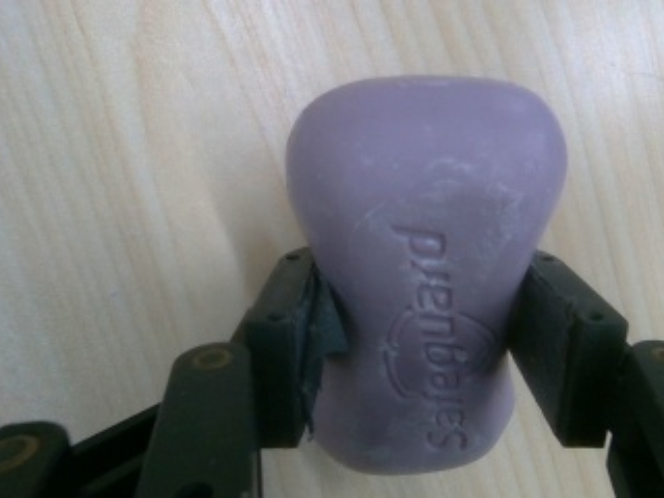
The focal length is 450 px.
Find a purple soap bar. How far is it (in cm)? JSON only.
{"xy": [426, 156], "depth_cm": 7.2}
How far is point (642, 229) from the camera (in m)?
0.178
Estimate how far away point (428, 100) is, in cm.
7.5
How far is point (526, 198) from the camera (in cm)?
7.6
